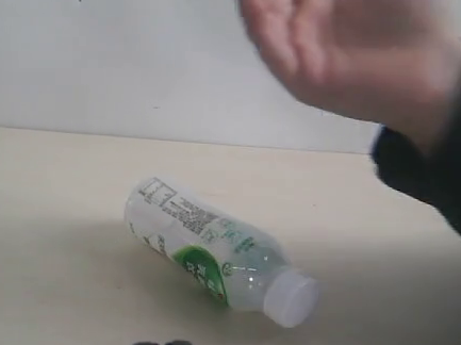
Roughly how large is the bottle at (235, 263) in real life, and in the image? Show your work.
Actual span: about 17.4 cm
Edge pixels: (126, 204), (314, 306)
Apparent span = sqrt((314 - 126)^2 + (306 - 204)^2) = 214 px
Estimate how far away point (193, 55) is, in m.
0.638
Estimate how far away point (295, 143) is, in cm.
68.4
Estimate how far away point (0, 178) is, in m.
0.598
